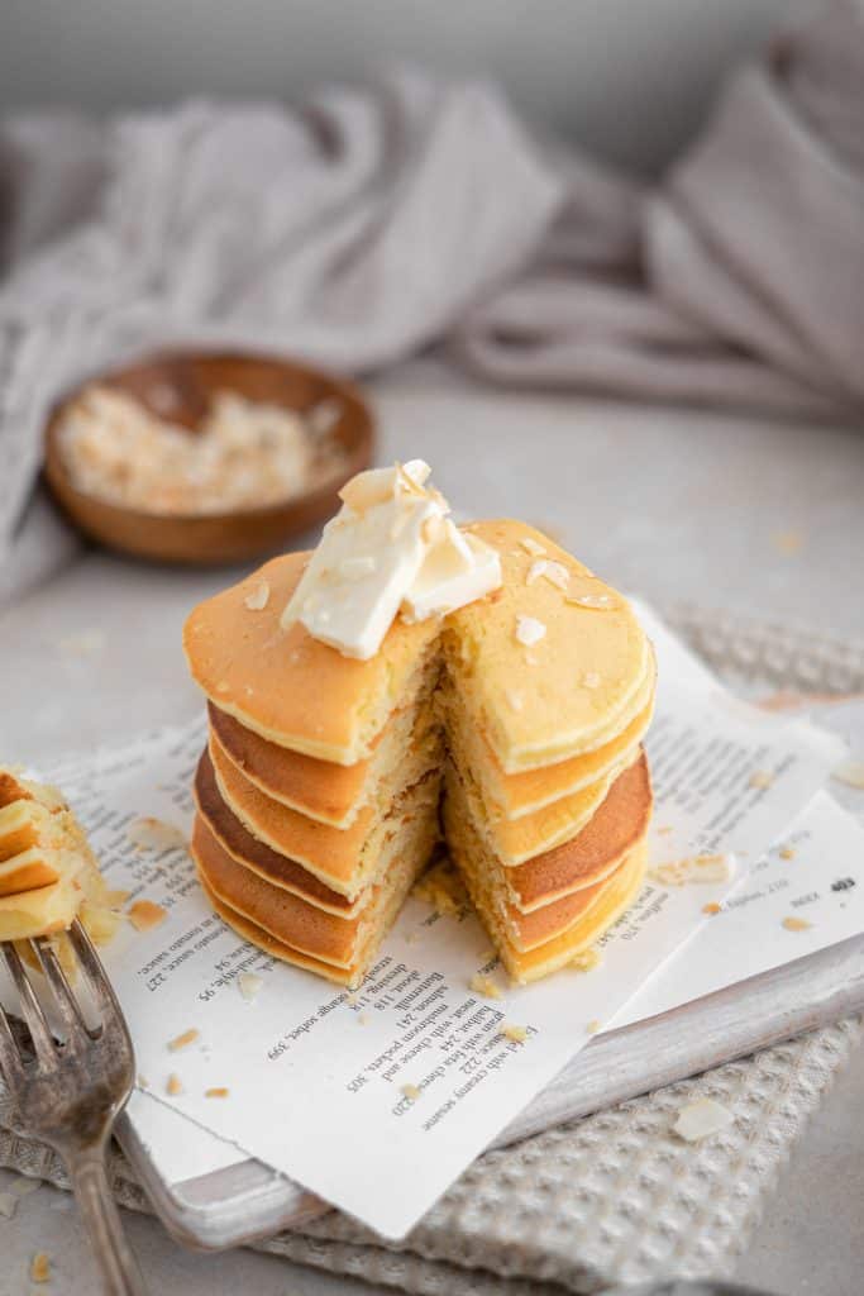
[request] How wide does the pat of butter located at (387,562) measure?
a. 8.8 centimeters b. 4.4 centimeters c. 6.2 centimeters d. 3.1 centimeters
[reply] d
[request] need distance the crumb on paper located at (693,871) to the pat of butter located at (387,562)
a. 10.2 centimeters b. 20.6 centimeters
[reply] a
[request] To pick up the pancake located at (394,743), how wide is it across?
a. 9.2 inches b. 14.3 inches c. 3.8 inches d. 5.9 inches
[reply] c
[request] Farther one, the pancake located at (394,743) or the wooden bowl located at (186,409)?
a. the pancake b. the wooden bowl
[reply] b
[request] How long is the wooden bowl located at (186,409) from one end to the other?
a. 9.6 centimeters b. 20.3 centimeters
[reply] a
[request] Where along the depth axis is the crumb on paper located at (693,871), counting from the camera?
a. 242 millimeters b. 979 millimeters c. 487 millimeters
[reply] c
